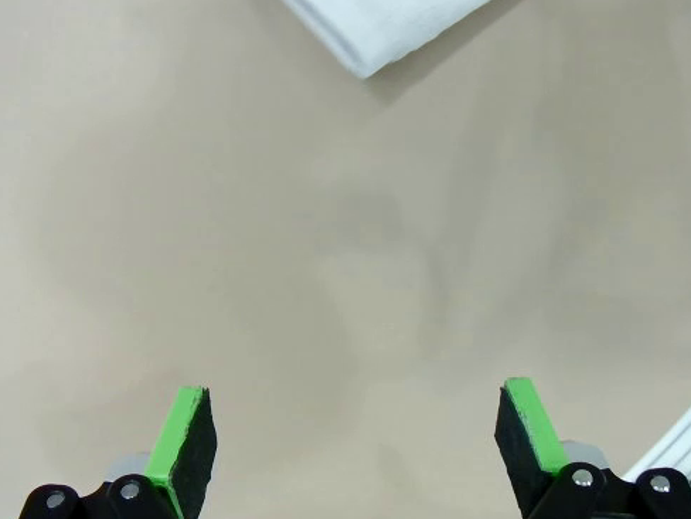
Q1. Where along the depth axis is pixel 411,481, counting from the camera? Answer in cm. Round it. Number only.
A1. 29

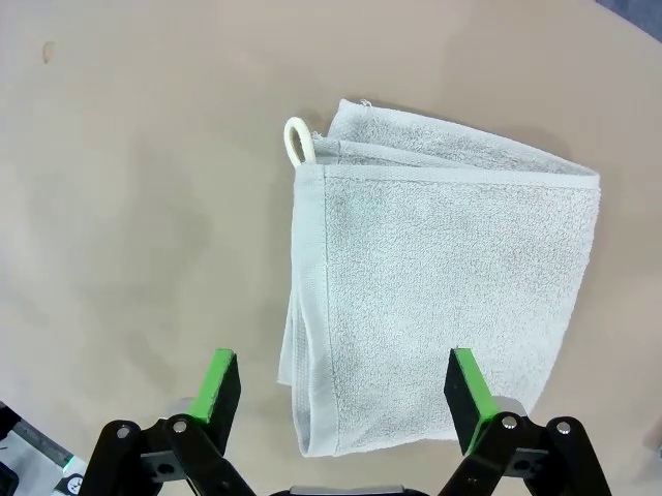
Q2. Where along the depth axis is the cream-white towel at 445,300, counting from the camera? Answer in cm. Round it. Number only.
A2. 22

